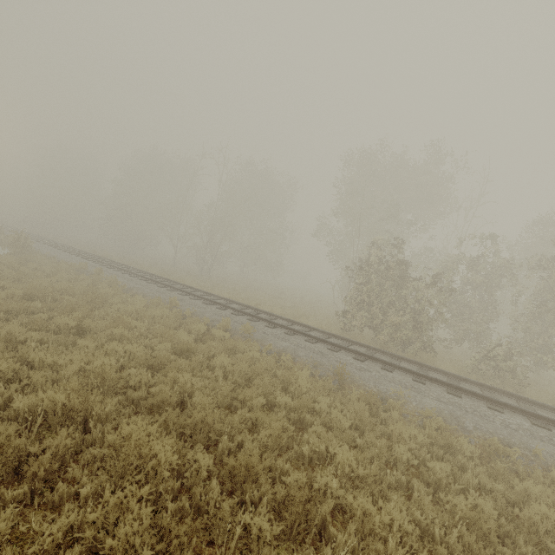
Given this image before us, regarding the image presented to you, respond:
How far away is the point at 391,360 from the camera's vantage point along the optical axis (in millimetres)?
10734

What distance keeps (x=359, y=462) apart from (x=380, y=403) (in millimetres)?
2551

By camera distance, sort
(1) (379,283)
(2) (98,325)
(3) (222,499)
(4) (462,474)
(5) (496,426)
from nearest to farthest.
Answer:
(3) (222,499) < (4) (462,474) < (5) (496,426) < (2) (98,325) < (1) (379,283)

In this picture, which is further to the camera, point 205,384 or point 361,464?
point 205,384

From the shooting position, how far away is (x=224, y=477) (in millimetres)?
4367

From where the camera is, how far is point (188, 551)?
2889 mm

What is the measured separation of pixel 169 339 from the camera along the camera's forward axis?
28.9ft

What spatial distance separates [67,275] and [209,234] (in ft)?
54.2

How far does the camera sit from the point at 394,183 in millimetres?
26219

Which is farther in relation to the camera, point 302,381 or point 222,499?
point 302,381

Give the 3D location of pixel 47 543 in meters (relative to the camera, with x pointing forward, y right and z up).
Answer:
(2.67, -2.21, -2.56)

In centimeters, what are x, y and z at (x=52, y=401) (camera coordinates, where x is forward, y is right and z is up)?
(480, -389, -215)

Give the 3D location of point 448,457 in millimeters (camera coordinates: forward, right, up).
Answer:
(5941, 3667, -3853)

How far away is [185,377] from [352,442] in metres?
3.77

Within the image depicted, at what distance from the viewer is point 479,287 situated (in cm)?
1576

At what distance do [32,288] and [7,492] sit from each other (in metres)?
10.4

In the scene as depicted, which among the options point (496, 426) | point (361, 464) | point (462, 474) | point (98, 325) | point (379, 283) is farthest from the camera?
point (379, 283)

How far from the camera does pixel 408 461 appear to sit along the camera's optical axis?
5.72 metres

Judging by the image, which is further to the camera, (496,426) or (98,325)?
(98,325)

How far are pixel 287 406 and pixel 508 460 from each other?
4972mm

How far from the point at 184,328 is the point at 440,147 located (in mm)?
25110

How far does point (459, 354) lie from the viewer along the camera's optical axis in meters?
16.7

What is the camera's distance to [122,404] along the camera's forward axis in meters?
5.53
